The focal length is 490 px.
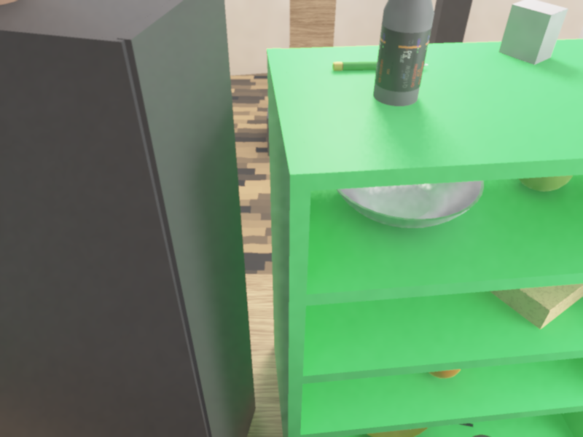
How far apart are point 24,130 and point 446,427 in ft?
2.55

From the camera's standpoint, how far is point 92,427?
2.161ft

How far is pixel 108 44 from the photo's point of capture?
0.29 meters

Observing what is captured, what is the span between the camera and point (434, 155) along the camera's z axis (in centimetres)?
40.8

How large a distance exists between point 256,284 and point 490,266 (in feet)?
2.15

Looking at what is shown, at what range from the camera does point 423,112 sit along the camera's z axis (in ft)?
1.53

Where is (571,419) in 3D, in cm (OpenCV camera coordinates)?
(46.9, 33.6, 81.7)

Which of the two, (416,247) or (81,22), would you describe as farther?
(416,247)

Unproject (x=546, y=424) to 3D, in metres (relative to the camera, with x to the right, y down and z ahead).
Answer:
(0.435, 0.351, 0.830)

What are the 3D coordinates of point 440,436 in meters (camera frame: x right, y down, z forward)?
(0.248, 0.364, 0.812)

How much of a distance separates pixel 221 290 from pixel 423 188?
0.28m

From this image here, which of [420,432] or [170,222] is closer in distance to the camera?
[170,222]

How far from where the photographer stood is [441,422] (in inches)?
27.04

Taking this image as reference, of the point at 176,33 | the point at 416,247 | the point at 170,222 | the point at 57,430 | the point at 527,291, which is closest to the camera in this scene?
the point at 176,33

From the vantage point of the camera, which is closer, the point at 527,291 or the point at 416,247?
the point at 416,247

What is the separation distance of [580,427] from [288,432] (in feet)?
1.63

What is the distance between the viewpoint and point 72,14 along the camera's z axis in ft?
1.05

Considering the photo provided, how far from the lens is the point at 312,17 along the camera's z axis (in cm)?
226.5

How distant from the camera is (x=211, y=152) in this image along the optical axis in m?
0.45

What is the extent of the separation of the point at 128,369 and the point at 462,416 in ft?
1.51

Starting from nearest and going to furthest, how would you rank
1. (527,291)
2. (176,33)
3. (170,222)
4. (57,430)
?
(176,33), (170,222), (527,291), (57,430)

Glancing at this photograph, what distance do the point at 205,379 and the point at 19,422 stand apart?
14.39 inches

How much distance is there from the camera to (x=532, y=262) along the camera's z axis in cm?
51.6
